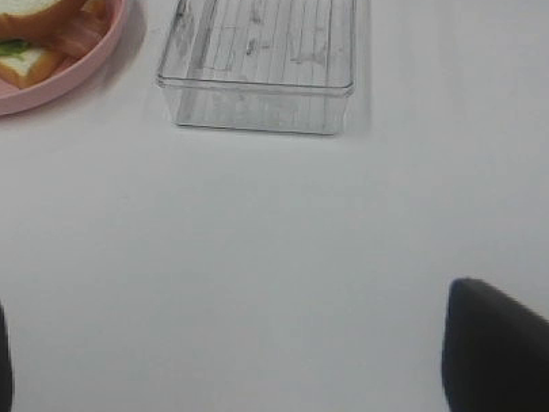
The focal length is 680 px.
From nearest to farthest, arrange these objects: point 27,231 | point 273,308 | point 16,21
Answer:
1. point 273,308
2. point 27,231
3. point 16,21

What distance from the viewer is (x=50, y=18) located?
1.572 feet

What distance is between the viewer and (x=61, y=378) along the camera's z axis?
37.1 cm

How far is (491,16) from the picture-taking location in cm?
55.7

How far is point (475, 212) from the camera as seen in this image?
0.44m

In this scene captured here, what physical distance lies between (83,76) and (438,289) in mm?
290

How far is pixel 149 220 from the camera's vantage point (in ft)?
1.42

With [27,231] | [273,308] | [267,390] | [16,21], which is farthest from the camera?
[16,21]

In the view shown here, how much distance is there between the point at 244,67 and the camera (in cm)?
52.1

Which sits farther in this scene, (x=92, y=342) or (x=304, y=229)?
(x=304, y=229)

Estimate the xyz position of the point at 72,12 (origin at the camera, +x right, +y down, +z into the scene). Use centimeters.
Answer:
(-15.3, -14.7, 49.8)

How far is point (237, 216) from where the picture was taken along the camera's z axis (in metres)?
0.44

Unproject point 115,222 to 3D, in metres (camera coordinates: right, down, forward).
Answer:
(-0.102, 0.011, 0.432)

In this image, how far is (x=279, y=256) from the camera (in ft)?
1.37

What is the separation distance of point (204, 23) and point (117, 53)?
7.7 centimetres

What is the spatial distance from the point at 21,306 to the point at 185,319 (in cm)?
9.9

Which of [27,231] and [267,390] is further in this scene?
[27,231]

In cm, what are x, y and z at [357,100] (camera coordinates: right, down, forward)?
(6.0, -7.7, 50.0)

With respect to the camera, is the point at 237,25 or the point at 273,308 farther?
the point at 237,25

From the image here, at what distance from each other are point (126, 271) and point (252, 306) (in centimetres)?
8.0

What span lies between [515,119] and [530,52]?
2.99 inches

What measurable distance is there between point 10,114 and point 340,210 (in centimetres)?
25.5

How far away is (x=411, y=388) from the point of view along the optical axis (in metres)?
0.37
